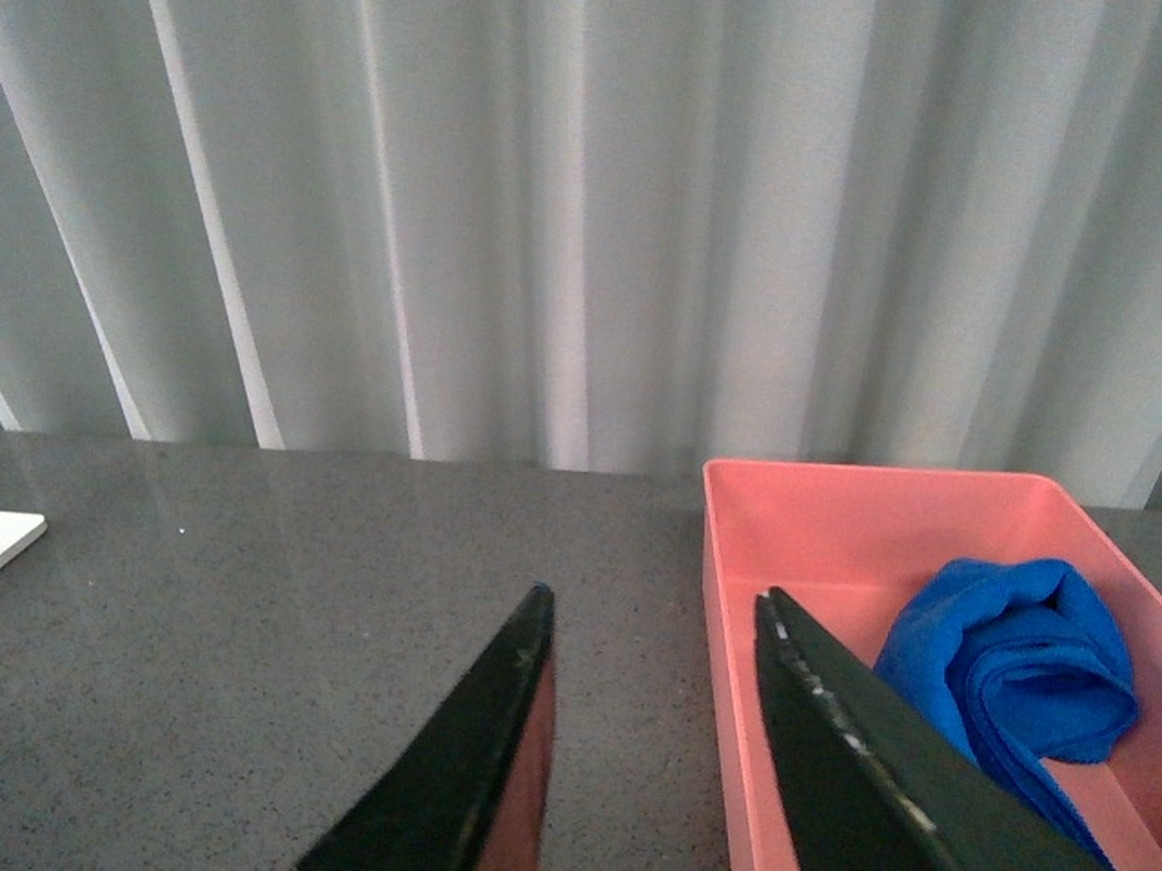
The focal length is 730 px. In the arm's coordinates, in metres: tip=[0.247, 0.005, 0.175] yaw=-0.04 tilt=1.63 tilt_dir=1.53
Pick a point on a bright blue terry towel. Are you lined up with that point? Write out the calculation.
Bright blue terry towel: pixel (1008, 674)
Where the gripper would land if lowered vertically: below the picture
Error right in the picture ~ 0.208 m
Error up in the picture ~ 0.199 m
Picture right, in the arm's axes = (cos(yaw), sin(yaw)) = (cos(-0.04), sin(-0.04)) = (0.999, -0.040)
Picture up, in the arm's axes = (-sin(yaw), cos(yaw)) = (0.040, 0.999)
Move = error right * picture right + error up * picture up = 0.208 * (0.999, -0.040) + 0.199 * (0.040, 0.999) = (0.216, 0.190) m
New position = tip + move = (0.247, 0.005) + (0.216, 0.190) = (0.463, 0.195) m
Length of the move = sqrt(0.216**2 + 0.190**2) = 0.288 m
Lined up (within 0.02 m)? 0.288 >= 0.02, so no
